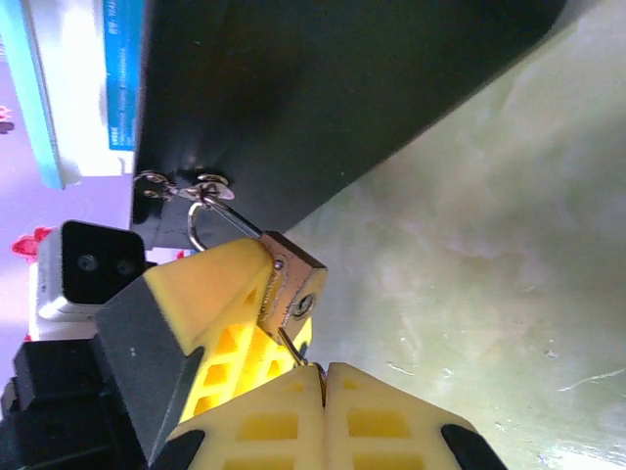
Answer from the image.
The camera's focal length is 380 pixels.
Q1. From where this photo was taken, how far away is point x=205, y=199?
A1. Close to 15.4 cm.

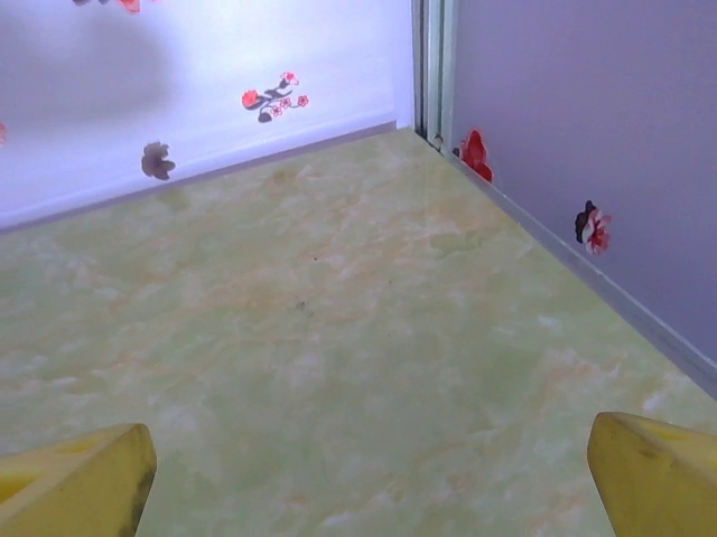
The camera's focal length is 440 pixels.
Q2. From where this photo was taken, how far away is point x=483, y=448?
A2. Close to 22.6 cm.

